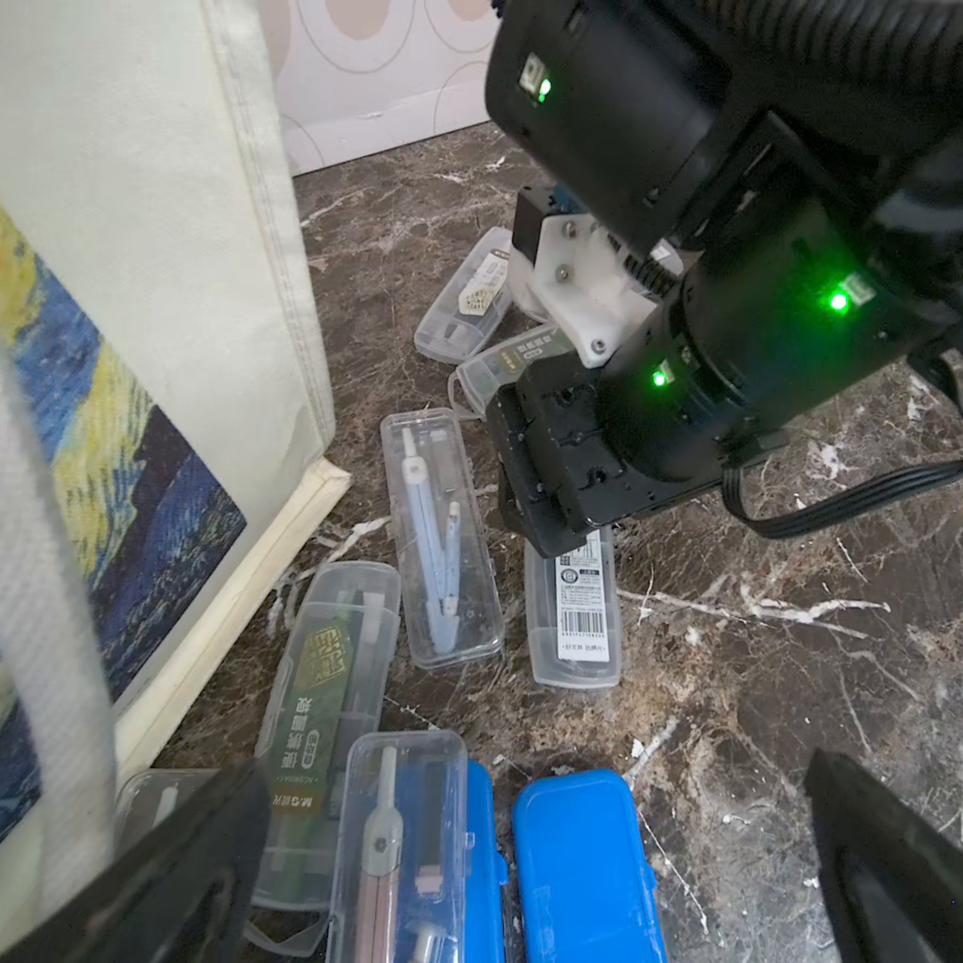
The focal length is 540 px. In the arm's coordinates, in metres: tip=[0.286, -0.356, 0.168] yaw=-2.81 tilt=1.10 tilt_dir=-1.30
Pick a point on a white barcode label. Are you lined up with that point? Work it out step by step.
White barcode label: pixel (577, 639)
Where the gripper would land if it went straight down: (494, 848)
Offset right in the picture ≈ 0.035 m
Offset up in the picture ≈ 0.077 m
Picture right, in the arm's axes = (cos(yaw), sin(yaw)) = (cos(-2.81), sin(-2.81)) = (-0.946, -0.326)
Picture up, in the arm's axes = (-sin(yaw), cos(yaw)) = (0.326, -0.946)
Move = offset right × picture right + offset up × picture up = 0.035 × (-0.946, -0.326) + 0.077 × (0.326, -0.946) = (-0.008, -0.084) m
Goal = tip + move = (0.286, -0.356) + (-0.008, -0.084) = (0.278, -0.440) m
Distance to move = √((-0.008)² + (-0.084)²) = 0.084 m
Lined up (within 0.02 m)? 0.084 ≥ 0.02, so no
